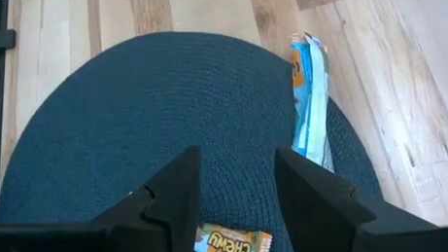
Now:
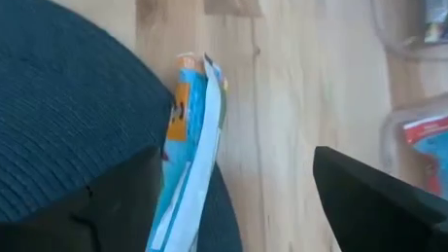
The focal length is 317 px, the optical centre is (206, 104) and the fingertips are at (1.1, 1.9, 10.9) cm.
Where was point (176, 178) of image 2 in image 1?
[304, 107]
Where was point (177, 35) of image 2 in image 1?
[285, 28]
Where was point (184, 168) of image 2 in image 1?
[307, 99]
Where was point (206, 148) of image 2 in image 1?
[318, 84]
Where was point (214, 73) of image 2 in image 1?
[314, 42]
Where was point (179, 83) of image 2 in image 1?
[292, 53]
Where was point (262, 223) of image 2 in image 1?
[377, 131]
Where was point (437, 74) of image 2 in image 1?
out of view
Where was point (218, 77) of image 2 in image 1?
[318, 44]
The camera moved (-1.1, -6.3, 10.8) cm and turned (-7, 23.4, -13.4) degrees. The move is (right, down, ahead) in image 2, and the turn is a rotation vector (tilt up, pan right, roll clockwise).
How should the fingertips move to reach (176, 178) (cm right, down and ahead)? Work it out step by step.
Same point in image 1: (304, 107)
Lens distortion: small
With the camera's turn undone = (304, 107) rotated by (7, -23.4, 13.4) degrees = (174, 76)
Shift in y = 76 − 178 = -102 px
Pixels from centre = 76 − 104 = -28 px
Depth = (focal length × move down − pixels from centre × move ahead) / shift = (317 × (-6.3) − (-28) × 10.8) / (-102) = (-1997.1 − (-302.4)) / (-102) = -1694.7 / (-102) = 16.6 cm
Right of the camera = (x − centre x) × depth / focal length = (176 − 206) × 16.6 / 317 = -1.6 cm
Down from the camera = (y − centre y) × depth / focal length = (178 − 104) × 16.6 / 317 = 3.9 cm
From the fingertips = (right, down, depth) − fingertips = (-1.6, 3.9, 16.6) − (1.1, 1.9, 10.9) = (-2.7, 2.0, 5.7) cm
Would closing now pinch that exact spot? no
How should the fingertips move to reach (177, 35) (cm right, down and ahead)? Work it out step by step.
Same point in image 1: (285, 28)
Lens distortion: small
With the camera's turn undone = (285, 28) rotated by (7, -23.4, 13.4) degrees = (175, -6)
Shift in y = -6 − 35 = -41 px
Pixels from centre = -6 − 104 = -110 px
Depth = (focal length × move down − pixels from centre × move ahead) / shift = (317 × (-6.3) − (-110) × 10.8) / (-41) = (-1997.1 − (-1188)) / (-41) = -809.1 / (-41) = 19.7 cm
Right of the camera = (x − centre x) × depth / focal length = (177 − 206) × 19.7 / 317 = -1.8 cm
Down from the camera = (y − centre y) × depth / focal length = (35 − 104) × 19.7 / 317 = -4.3 cm
From the fingertips = (right, down, depth) − fingertips = (-1.8, -4.3, 19.7) − (1.1, 1.9, 10.9) = (-2.9, -6.2, 8.8) cm
Would closing now pinch that exact spot? no
